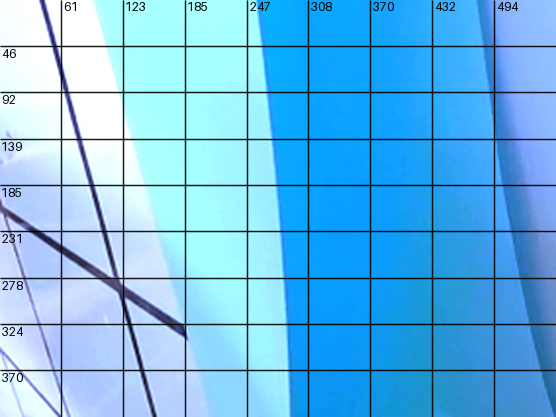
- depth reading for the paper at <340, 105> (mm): 86
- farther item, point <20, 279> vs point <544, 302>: point <20, 279>
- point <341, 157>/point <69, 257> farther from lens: point <69, 257>
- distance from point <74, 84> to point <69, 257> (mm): 71
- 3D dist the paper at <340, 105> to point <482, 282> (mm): 26
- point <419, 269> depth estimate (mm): 90
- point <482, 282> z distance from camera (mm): 87
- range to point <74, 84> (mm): 179
